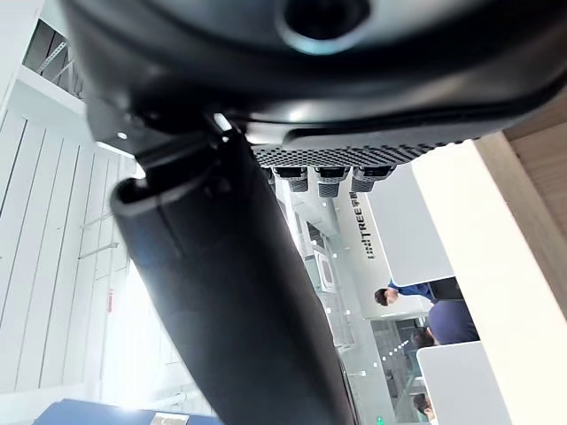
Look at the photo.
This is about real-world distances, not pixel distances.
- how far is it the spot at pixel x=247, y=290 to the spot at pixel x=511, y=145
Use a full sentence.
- Going straight from the spot at pixel x=247, y=290 to the spot at pixel x=511, y=145 covers 18.2 cm.
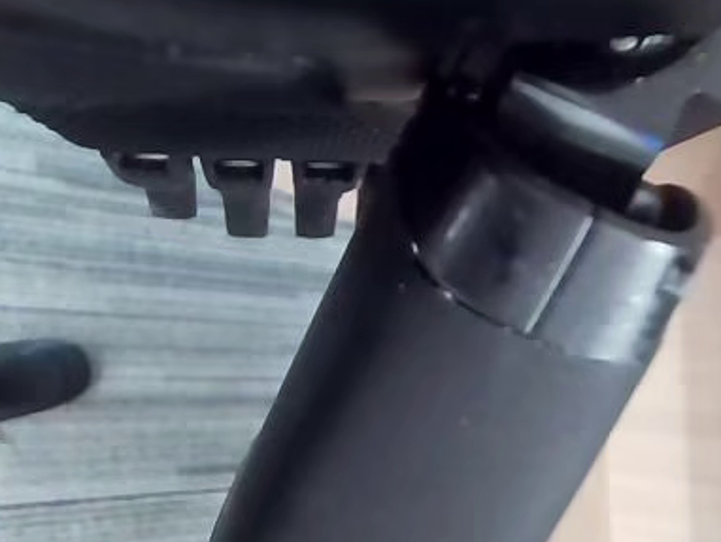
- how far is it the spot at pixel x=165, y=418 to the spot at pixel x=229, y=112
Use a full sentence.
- Going straight from the spot at pixel x=165, y=418 to the spot at pixel x=229, y=112 covers 57.3 cm.
